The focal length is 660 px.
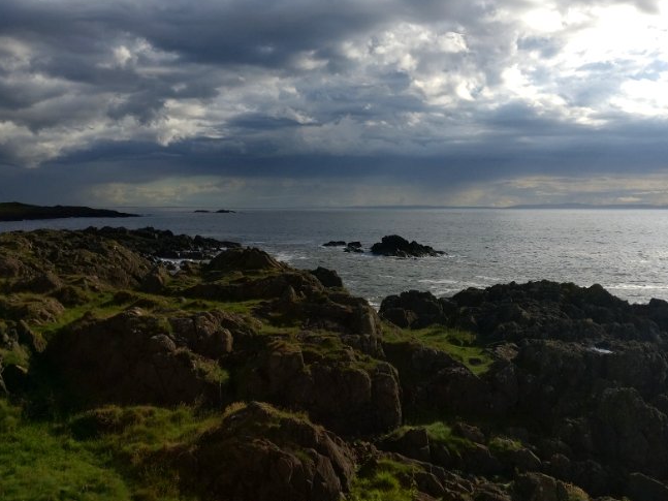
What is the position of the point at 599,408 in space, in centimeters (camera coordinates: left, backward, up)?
(-1237, -3111, -738)

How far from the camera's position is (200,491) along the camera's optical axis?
2012 centimetres

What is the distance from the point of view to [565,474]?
2682cm

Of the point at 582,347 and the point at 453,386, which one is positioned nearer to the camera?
the point at 453,386

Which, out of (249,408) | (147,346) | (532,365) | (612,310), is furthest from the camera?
(612,310)

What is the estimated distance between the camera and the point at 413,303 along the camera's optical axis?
57289 mm

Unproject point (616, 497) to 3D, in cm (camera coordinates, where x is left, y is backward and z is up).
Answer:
(-1090, -2584, -952)

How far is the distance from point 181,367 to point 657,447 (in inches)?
835

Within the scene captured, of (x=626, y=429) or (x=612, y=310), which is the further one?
(x=612, y=310)

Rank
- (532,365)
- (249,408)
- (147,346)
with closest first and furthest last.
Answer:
(249,408) < (147,346) < (532,365)

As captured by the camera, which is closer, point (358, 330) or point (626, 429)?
point (626, 429)

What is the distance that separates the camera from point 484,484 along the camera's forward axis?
81.5 feet

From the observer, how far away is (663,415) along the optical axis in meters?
30.5

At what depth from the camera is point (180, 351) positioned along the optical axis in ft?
93.6

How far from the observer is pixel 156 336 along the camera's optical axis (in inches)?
1126

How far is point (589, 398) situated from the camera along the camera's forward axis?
3301 centimetres

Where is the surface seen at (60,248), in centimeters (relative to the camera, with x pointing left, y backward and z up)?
(2669, -6399, 18)

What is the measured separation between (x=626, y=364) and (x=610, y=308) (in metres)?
22.4

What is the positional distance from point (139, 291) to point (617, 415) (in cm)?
3253

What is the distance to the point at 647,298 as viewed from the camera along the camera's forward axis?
7902 cm

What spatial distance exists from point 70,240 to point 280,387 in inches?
2315

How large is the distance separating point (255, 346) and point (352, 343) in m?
5.15

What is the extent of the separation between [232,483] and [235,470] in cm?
40
